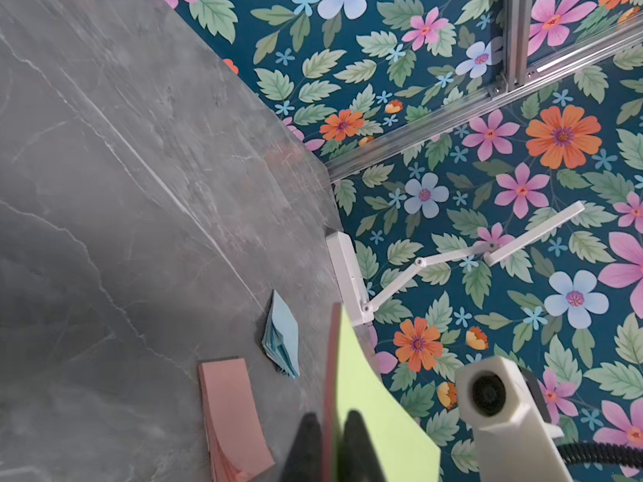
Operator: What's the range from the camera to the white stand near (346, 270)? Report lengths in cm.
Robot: The camera sees the white stand near (346, 270) at a depth of 61.8cm.
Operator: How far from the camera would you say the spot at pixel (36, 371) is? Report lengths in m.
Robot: From the lens, the spot at pixel (36, 371) is about 0.186m away.
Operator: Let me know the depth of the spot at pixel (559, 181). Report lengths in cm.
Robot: The spot at pixel (559, 181) sits 66.3cm from the camera.
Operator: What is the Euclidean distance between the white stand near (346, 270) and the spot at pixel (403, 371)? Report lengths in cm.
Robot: The spot at pixel (403, 371) lies at a distance from the white stand near (346, 270) of about 23.1cm.
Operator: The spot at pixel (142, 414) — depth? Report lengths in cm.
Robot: From where the picture was taken, the spot at pixel (142, 414) is about 22.9cm away.
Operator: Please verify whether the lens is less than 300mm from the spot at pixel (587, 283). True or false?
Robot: false
